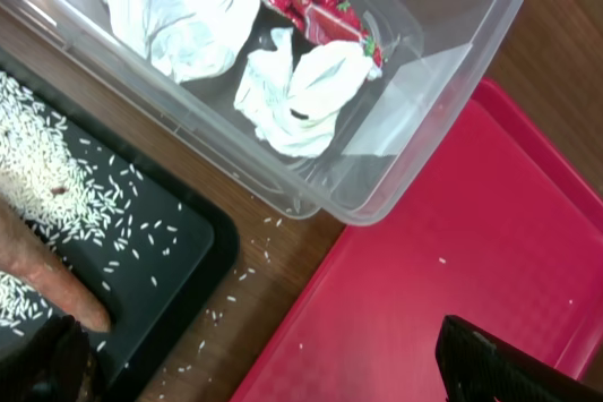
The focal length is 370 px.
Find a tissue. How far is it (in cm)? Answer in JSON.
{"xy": [290, 101], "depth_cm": 26.0}
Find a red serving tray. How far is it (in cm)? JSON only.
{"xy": [493, 249], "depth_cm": 33.5}
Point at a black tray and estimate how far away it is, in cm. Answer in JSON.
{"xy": [154, 311], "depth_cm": 25.8}
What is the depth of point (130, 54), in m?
0.153
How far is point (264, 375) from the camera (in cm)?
28.3
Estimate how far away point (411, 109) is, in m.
0.220
